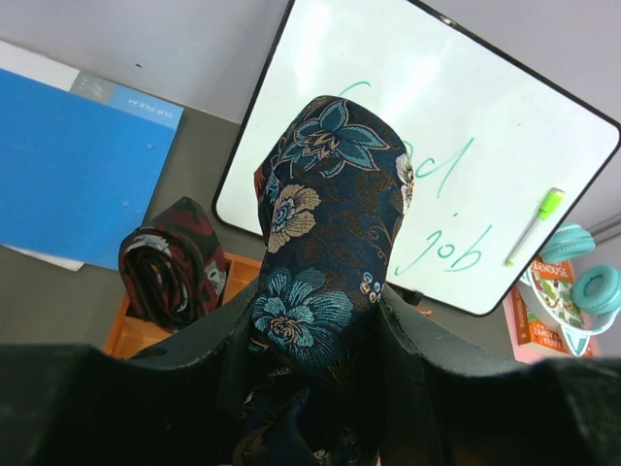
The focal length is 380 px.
**Question:** How distant is point <579, 289> from point <469, 223>?
[A] 0.187 metres
[B] 0.334 metres
**Answer:** B

**Question:** Tell me the distance from the viewpoint to point <579, 289>.
[A] 1.158 metres
[B] 0.650 metres
[C] 2.061 metres
**Answer:** B

**Question:** Between point <372, 209> and point <571, 309>, how far is it?
[A] 0.441 metres
[B] 0.284 metres
[C] 0.686 metres
[D] 1.067 metres
**Answer:** C

**Question:** Is it point <571, 309> or point <331, 20> that's closer to the camera?
[A] point <331, 20>
[B] point <571, 309>
**Answer:** A

**Question:** Depth to point <438, 95>, please.
[A] 0.405 metres
[B] 0.111 metres
[C] 0.058 metres
[D] 0.212 metres
**Answer:** A

**Question:** Give me the direct distance from point <331, 20> to point <310, 302>.
[A] 0.530 metres
[B] 0.342 metres
**Answer:** B

**Question:** Relative to point <310, 302>, how far back does point <469, 223> sit?
[A] 0.372 metres
[B] 0.758 metres
[C] 0.090 metres
[D] 0.183 metres
**Answer:** A

**Question:** is point <372, 209> closer than 0.3 metres to the camera
[A] Yes
[B] No
**Answer:** A

